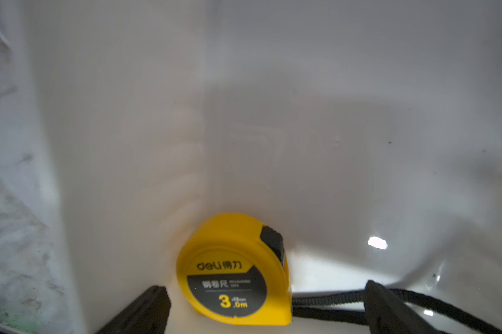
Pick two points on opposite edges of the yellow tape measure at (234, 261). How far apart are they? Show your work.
Real size ≈ 5.3 cm
Opposite edges: (234, 213), (234, 324)
Size in the image = 324 - 213 = 111 px
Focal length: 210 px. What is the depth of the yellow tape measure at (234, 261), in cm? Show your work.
Depth = focal length × real size / size in the image = 210 × 5.3 / 111 = 10.0 cm
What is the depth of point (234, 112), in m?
0.102
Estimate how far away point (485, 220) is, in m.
0.097
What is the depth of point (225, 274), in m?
0.096
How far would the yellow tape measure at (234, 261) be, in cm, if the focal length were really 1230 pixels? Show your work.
Depth = focal length × real size / size in the image = 1230 × 5.3 / 111 = 58.7 cm
